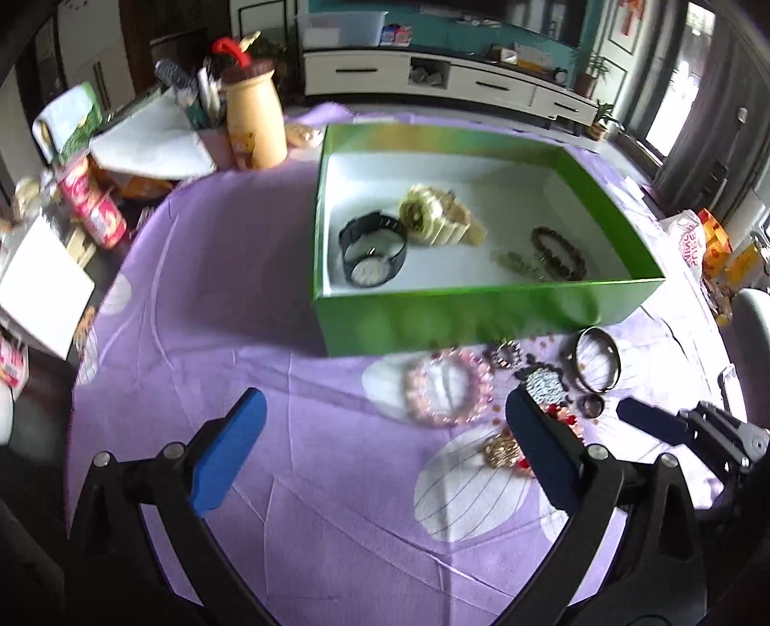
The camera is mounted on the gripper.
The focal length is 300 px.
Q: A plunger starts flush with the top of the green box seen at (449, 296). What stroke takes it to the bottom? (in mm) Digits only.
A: 70
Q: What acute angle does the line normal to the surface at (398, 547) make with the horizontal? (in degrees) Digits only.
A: 90
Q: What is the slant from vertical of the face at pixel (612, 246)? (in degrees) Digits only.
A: 1
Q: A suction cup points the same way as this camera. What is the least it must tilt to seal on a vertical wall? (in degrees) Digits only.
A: 59
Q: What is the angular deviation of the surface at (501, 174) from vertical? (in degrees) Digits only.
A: 3
